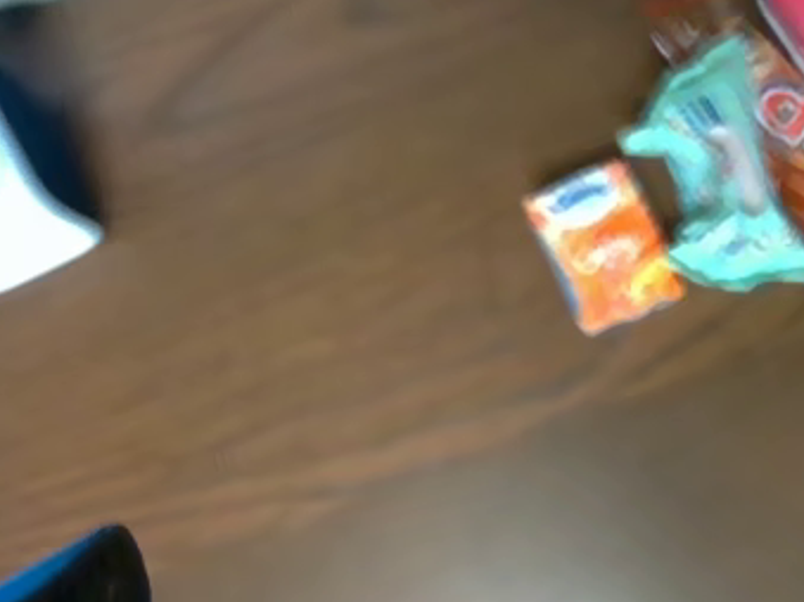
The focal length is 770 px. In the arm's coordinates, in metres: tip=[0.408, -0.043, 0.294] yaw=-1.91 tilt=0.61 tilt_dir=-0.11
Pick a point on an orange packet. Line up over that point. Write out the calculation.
Orange packet: at (589, 212)
Spot straight below the gripper: (607, 451)
Gap right in the image ≈ -0.005 m
Gap up in the image ≈ 0.116 m
Image right, in the arm's axes = (cos(yaw), sin(yaw)) = (cos(-1.91), sin(-1.91)) = (-0.333, -0.943)
Image up, in the arm's axes = (-sin(yaw), cos(yaw)) = (0.943, -0.333)
Move = gap right × image right + gap up × image up = -0.005 × (-0.333, -0.943) + 0.116 × (0.943, -0.333) = (0.111, -0.034) m
New position = tip + move = (0.408, -0.043) + (0.111, -0.034) = (0.519, -0.077) m
Length of the move = √(0.111² + (-0.034)²) = 0.116 m
Lined up before the move (within 0.02 m)? 0.116 ≥ 0.02, so no
